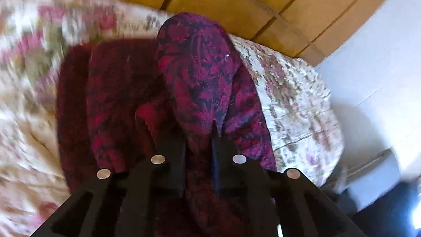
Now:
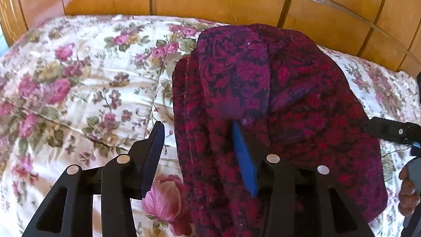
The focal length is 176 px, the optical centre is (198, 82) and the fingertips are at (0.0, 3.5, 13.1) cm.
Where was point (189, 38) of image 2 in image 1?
[55, 22]
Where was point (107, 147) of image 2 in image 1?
out of view
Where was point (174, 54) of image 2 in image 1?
[36, 47]
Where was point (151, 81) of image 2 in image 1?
[12, 90]
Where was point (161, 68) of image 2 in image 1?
[21, 68]
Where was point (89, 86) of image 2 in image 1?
out of view
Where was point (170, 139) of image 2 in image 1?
[36, 163]
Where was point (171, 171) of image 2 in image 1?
[48, 198]
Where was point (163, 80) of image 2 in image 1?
[23, 86]
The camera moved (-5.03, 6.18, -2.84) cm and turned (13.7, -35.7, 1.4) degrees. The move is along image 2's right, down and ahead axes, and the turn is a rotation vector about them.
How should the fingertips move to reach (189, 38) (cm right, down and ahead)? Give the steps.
Match in image 1: (55, 22)
Lens distortion: too large to triangulate
Depth: about 36.0 cm
Right of the camera = (x - centre x) * depth / focal length = (189 - 198) * 36.0 / 176 = -1.8 cm
Down from the camera = (y - centre y) * depth / focal length = (38 - 82) * 36.0 / 176 = -9.0 cm
Offset = (right, down, depth) - fingertips = (-1.8, -9.0, 36.0) - (0.0, 3.5, 13.1) = (-1.8, -12.5, 22.9) cm
Between the fingers? no
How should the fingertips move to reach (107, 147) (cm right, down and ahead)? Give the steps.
Match in image 1: out of view, so can't triangulate
Depth: about 18.6 cm
Right of the camera: about -11.3 cm
Down from the camera: about 8.1 cm
Offset = (right, down, depth) - fingertips = (-11.3, 8.1, 18.6) - (0.0, 3.5, 13.1) = (-11.3, 4.6, 5.5) cm
Between the fingers? no
